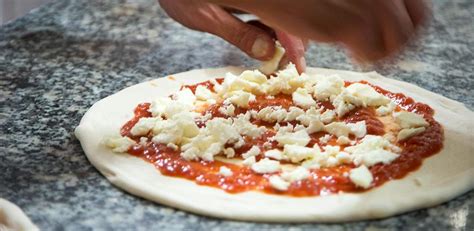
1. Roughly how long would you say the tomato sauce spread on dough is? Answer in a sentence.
Measured end to end, the tomato sauce spread on dough is approximately 0.230 m.
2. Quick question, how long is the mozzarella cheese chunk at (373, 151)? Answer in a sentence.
Judging from the image, the mozzarella cheese chunk at (373, 151) is about 0.038 m long.
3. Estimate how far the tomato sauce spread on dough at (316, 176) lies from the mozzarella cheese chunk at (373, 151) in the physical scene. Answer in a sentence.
The tomato sauce spread on dough at (316, 176) lies at a distance from the mozzarella cheese chunk at (373, 151) of about 0.052 m.
